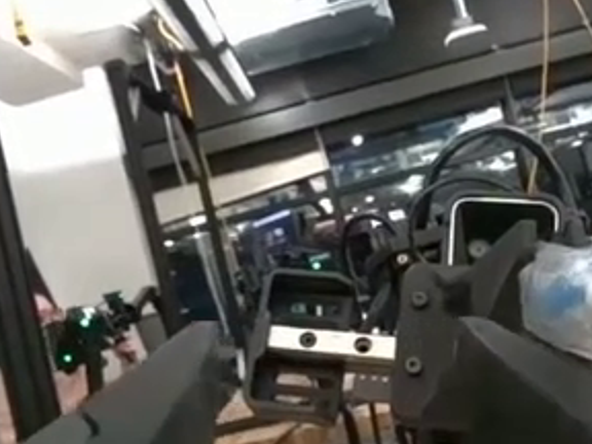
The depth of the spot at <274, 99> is 5.09 m.
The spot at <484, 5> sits 4.82 m from the camera.
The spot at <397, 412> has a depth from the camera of 0.21 m.
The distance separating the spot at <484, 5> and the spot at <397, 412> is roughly 5.06 m.
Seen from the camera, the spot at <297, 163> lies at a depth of 5.09 m.
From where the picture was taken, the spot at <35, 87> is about 4.35 m away.
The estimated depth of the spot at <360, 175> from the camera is 4.99 m.
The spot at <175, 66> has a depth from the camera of 4.74 m.
